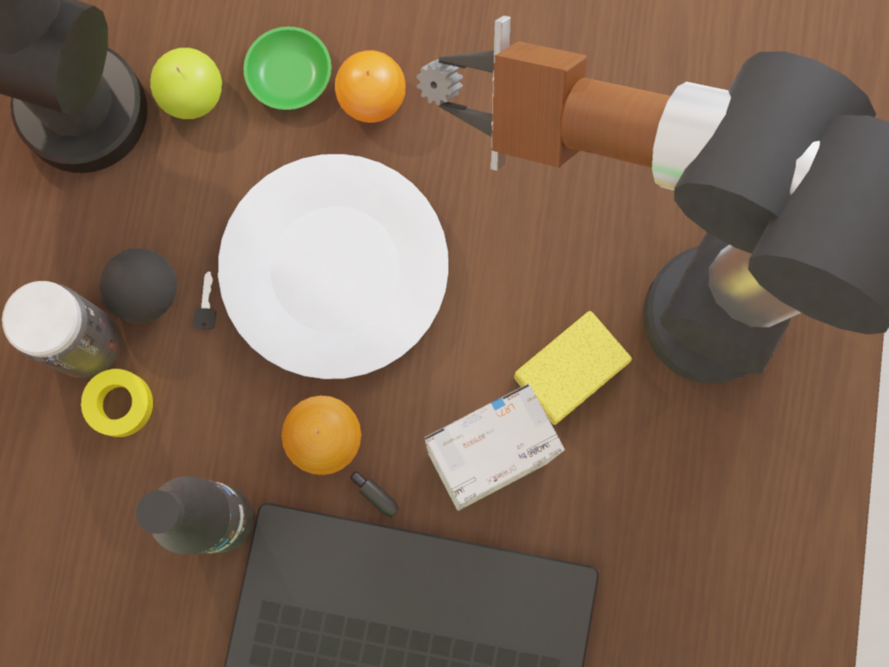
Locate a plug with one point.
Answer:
(375, 495)

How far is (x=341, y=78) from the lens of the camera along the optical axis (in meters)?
1.077

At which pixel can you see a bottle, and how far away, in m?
[196, 516], 0.885 m

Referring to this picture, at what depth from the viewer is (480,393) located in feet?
3.536

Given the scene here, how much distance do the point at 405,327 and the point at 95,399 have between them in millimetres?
283

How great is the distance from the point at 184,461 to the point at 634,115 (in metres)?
0.520

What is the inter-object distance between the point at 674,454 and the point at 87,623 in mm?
541

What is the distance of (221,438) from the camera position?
1071mm

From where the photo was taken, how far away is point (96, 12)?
961 millimetres

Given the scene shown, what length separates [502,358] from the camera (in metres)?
1.083

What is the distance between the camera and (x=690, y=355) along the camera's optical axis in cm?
104.8

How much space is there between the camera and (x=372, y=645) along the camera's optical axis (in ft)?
3.370

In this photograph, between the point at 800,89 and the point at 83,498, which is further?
the point at 83,498

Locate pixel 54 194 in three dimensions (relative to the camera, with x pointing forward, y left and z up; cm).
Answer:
(111.1, 36.5, 12.9)

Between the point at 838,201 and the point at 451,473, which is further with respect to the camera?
the point at 451,473

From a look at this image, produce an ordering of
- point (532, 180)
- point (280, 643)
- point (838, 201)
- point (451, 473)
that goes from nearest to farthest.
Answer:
point (838, 201)
point (451, 473)
point (280, 643)
point (532, 180)

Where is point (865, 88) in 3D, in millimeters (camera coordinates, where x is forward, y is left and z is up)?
(1127, -399, 233)

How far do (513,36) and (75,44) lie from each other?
411 mm

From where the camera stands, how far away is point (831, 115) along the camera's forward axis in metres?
0.743
